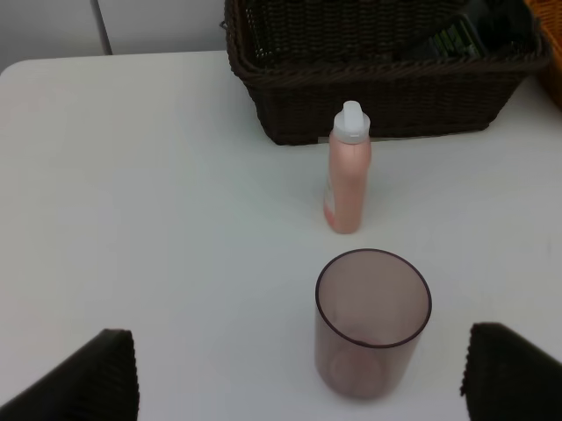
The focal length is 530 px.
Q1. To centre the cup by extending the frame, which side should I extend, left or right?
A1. Right.

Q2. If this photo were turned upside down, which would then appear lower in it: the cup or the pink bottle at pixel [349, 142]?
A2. The pink bottle.

